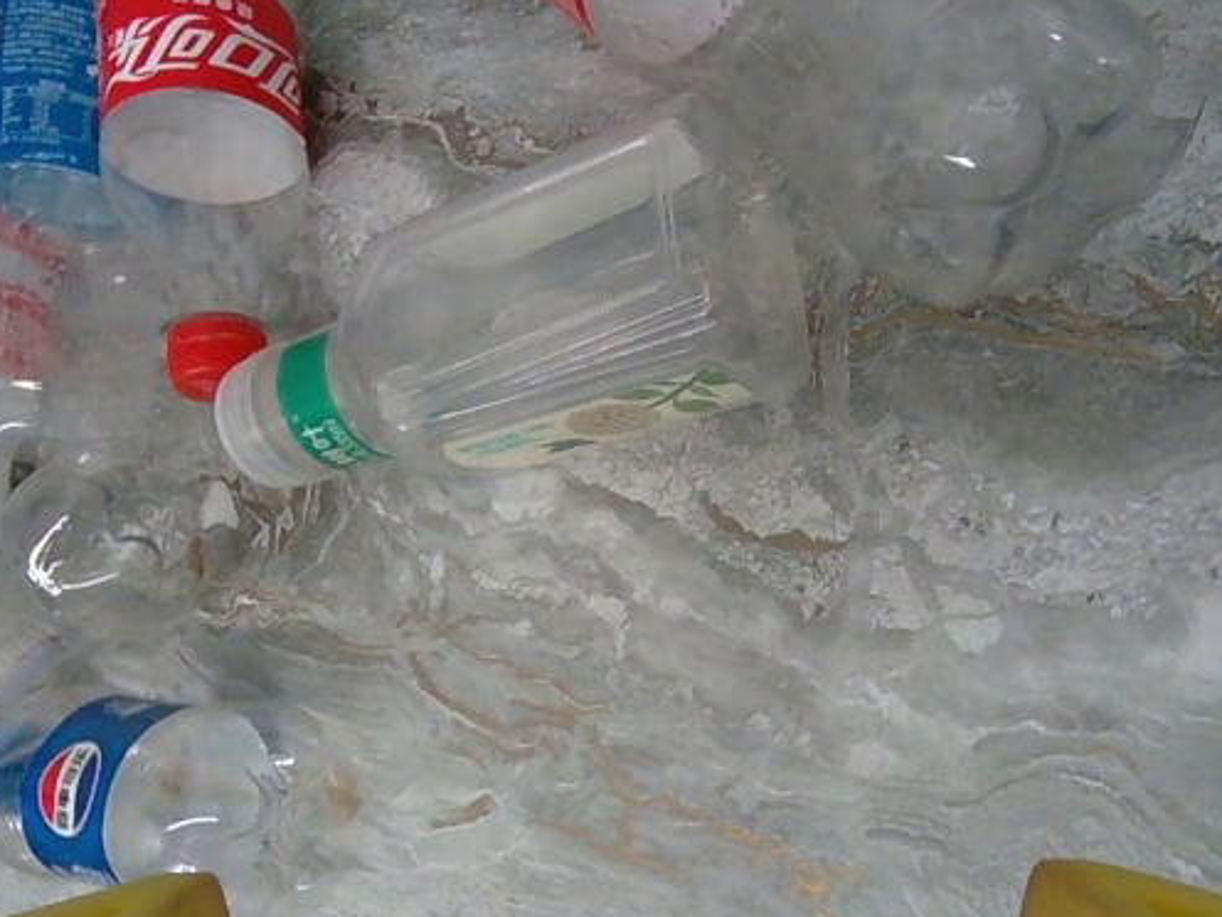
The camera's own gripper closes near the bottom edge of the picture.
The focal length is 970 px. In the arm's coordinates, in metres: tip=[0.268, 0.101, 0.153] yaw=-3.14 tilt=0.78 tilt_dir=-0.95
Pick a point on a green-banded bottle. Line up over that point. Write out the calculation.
Green-banded bottle: pixel (540, 304)
Spot straight below the gripper: (937, 800)
Gap right in the picture ~ -0.063 m
Gap up in the picture ~ 0.107 m
Picture right, in the arm's axes = (cos(yaw), sin(yaw)) = (cos(-3.14), sin(-3.14)) = (-1.000, -0.002)
Picture up, in the arm's axes = (-sin(yaw), cos(yaw)) = (0.002, -1.000)
Move = gap right * picture right + gap up * picture up = -0.063 * (-1.000, -0.002) + 0.107 * (0.002, -1.000) = (0.063, -0.107) m
Target = tip + move = (0.268, 0.101) + (0.063, -0.107) = (0.331, -0.006) m
Length of the move = sqrt(0.063**2 + (-0.107)**2) = 0.124 m
Lined up before the move (within 0.02 m)? 0.124 >= 0.02, so no
